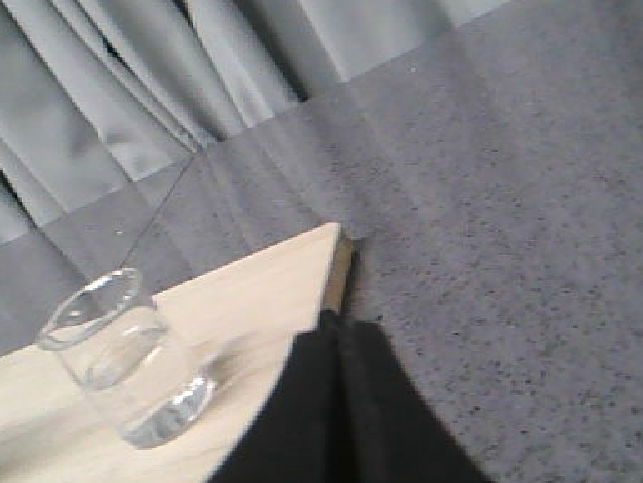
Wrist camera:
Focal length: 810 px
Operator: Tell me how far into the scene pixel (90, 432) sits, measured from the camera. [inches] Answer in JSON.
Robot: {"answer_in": 15.4}
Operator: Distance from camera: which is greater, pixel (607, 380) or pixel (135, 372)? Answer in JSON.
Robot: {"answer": "pixel (135, 372)"}
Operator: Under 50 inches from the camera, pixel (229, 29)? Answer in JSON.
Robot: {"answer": true}
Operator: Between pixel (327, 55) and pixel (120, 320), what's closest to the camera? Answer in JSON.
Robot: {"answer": "pixel (120, 320)"}
